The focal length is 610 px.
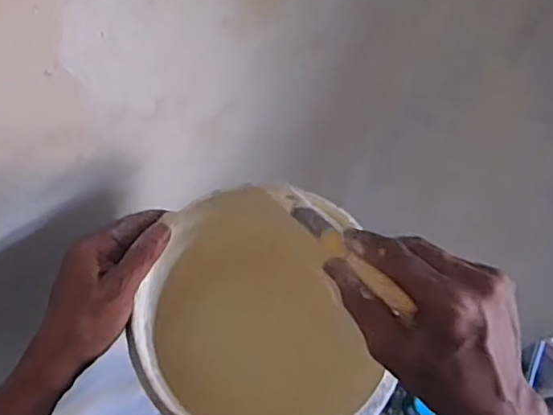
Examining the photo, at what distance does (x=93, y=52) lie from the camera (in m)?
0.374

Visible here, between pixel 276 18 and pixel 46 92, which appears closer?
pixel 46 92

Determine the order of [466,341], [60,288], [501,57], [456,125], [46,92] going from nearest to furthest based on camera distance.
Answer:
[466,341]
[46,92]
[60,288]
[501,57]
[456,125]

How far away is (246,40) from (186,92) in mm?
67

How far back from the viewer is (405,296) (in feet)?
1.081

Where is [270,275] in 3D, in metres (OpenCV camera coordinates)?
(-0.006, 0.069, 0.616)

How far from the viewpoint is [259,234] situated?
0.620 m

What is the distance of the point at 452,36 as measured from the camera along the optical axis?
82.3 centimetres

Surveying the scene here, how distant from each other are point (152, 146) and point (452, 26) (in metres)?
0.467

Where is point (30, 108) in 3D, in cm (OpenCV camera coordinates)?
(-15.2, -6.1, 37.0)

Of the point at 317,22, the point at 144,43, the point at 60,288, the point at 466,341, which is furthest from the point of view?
the point at 317,22

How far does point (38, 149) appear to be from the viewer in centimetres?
41.1

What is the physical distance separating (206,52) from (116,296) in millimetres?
200

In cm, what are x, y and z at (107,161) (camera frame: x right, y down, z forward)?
(-13.6, -3.7, 48.6)

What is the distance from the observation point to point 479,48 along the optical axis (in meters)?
0.808

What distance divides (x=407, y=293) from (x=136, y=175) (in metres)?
0.305

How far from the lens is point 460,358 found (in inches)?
13.00

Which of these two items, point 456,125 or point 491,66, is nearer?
point 491,66

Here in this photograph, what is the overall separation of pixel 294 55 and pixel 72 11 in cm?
30.4

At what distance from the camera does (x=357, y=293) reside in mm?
366

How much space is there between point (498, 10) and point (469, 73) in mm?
130

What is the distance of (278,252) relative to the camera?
615 millimetres

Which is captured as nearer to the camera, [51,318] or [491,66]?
[51,318]
